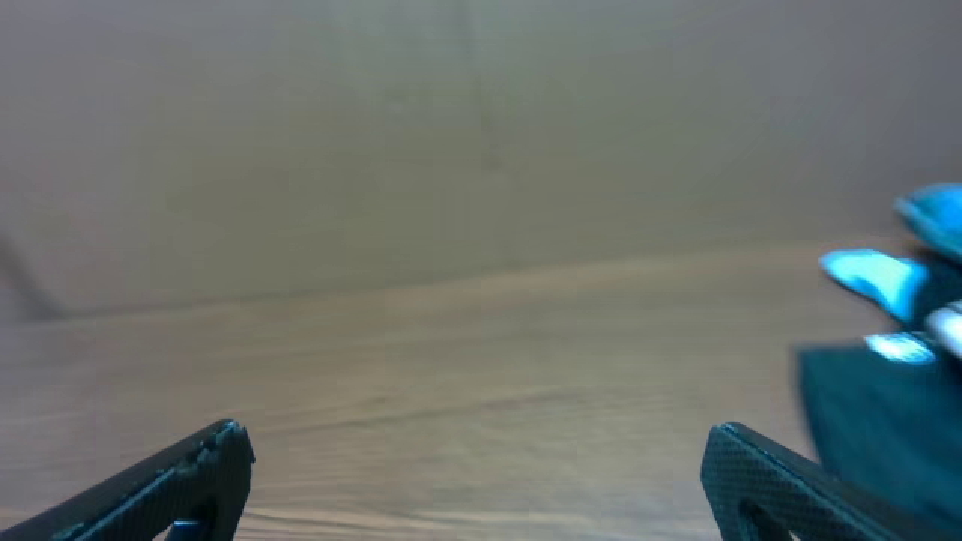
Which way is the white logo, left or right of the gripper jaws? right
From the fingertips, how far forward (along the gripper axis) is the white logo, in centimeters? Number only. 21.7
